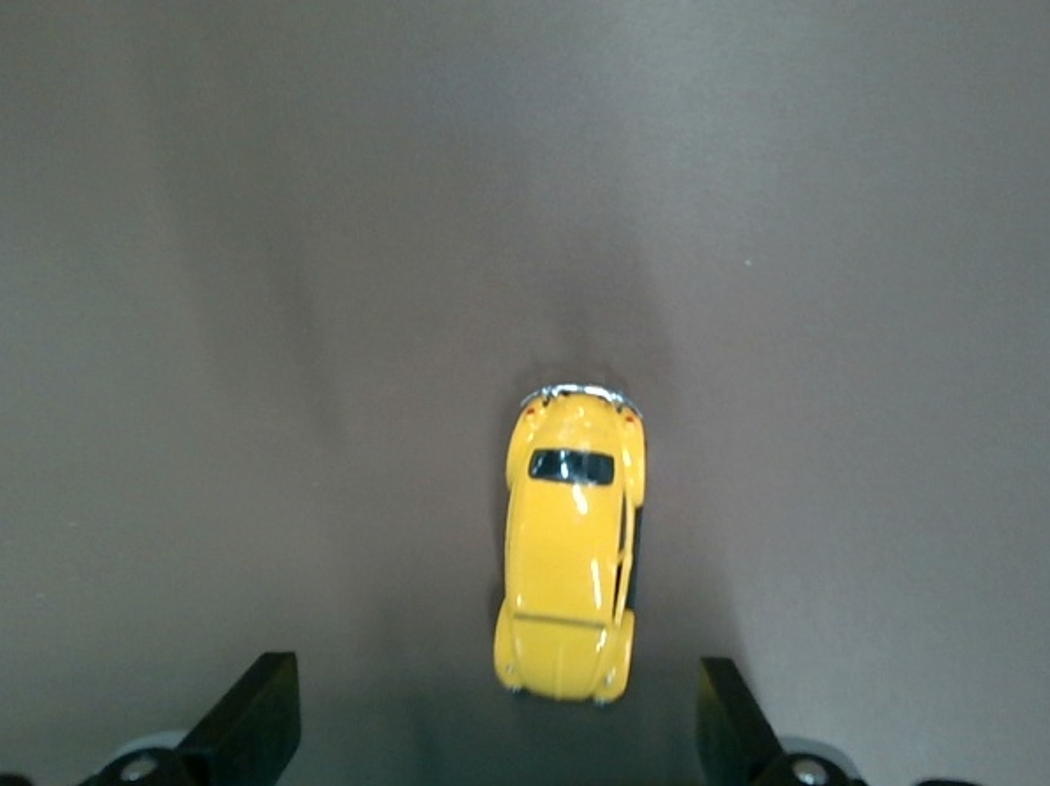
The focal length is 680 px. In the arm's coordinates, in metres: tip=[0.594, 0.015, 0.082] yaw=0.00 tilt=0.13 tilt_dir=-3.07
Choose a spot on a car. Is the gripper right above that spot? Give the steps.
Car: at (574, 547)
Where the gripper would land: (533, 597)
Error right in the picture ≈ 0.013 m
Error up in the picture ≈ 0.017 m
Picture right, in the arm's axes = (cos(yaw), sin(yaw)) = (cos(0.00), sin(0.00)) = (1.000, 0.000)
Picture up, in the arm's axes = (-sin(yaw), cos(yaw)) = (0.000, 1.000)
Move = error right × picture right + error up × picture up = 0.013 × (1.000, 0.000) + 0.017 × (0.000, 1.000) = (0.013, 0.017) m
Target = tip + move = (0.594, 0.015) + (0.013, 0.017) = (0.607, 0.032) m
Length of the move = √(0.013² + 0.017²) = 0.021 m
Lined up (within 0.02 m)? 0.021 ≥ 0.02, so no
